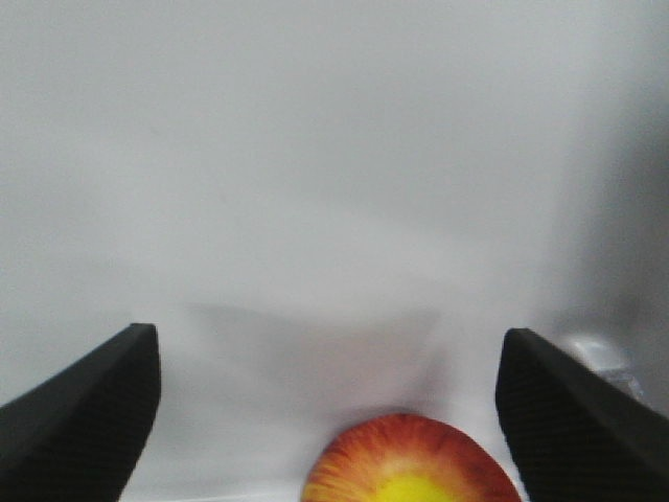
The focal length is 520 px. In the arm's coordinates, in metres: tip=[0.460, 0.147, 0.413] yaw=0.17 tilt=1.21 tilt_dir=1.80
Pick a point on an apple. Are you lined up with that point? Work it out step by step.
Apple: at (398, 457)
Spot straight below the gripper: (359, 494)
Gap right in the image: about 0.014 m
Gap up in the image: about 0.011 m
Image right, in the arm's axes = (cos(yaw), sin(yaw)) = (cos(0.17), sin(0.17)) = (0.986, 0.169)
Image up, in the arm's axes = (-sin(yaw), cos(yaw)) = (-0.169, 0.986)
Move = gap right * image right + gap up * image up = 0.014 * (0.986, 0.169) + 0.011 * (-0.169, 0.986) = (0.012, 0.013) m
Goal = tip + move = (0.460, 0.147) + (0.012, 0.013) = (0.472, 0.160) m
Distance to move = sqrt(0.012^2 + 0.013^2) = 0.018 m
Lined up (within 0.02 m)? 0.018 < 0.02, so yes
